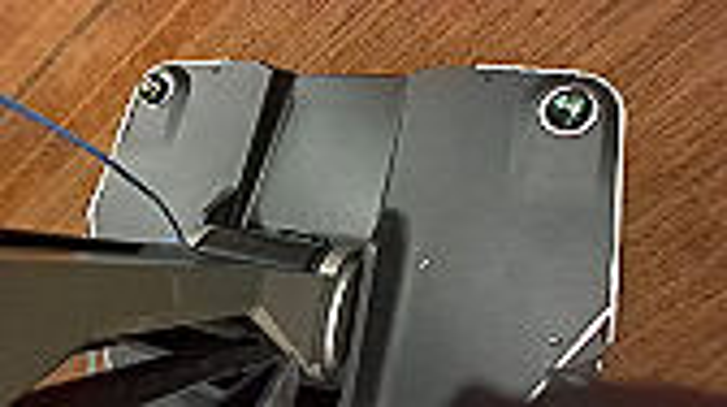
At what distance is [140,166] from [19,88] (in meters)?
0.832

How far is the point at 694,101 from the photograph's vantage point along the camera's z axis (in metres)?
0.599

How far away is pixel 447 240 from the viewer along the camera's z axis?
0.395 metres

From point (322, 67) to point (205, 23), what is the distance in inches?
12.86

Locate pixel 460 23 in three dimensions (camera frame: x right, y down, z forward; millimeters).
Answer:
(183, -335, 727)

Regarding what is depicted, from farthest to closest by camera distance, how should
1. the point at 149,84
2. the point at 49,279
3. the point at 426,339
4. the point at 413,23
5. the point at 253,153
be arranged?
the point at 413,23
the point at 149,84
the point at 253,153
the point at 426,339
the point at 49,279

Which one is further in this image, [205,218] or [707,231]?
[707,231]

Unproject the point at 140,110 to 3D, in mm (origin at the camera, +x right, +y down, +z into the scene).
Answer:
(-316, -133, 556)

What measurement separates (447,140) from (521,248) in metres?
0.136

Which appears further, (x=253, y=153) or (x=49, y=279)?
(x=253, y=153)

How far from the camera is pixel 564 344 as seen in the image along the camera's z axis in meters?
0.354

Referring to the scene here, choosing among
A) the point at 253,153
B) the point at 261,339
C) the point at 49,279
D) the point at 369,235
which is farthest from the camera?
the point at 253,153

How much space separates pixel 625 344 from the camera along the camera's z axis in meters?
0.562

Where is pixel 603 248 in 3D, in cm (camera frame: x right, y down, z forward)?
(22.6, 4.3, 36.6)

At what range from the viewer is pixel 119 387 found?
183 mm

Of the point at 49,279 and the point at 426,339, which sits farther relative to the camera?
the point at 426,339

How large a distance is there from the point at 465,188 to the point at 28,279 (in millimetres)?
351

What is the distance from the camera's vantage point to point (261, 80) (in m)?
0.522

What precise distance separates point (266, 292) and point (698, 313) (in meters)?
0.618

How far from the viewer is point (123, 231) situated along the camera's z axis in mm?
516

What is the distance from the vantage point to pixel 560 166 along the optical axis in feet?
1.284

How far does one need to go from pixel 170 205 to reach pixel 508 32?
0.626 metres

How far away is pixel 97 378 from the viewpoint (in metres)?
0.189
